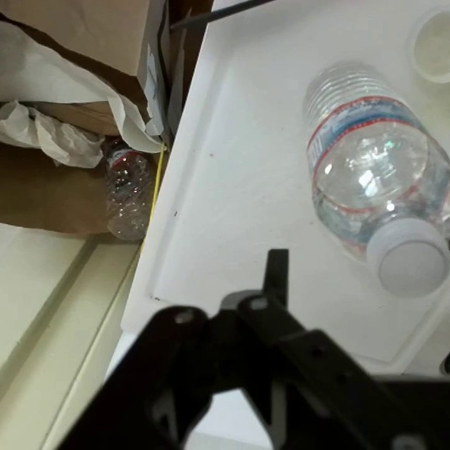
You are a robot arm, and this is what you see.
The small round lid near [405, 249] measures 2.6 cm across.
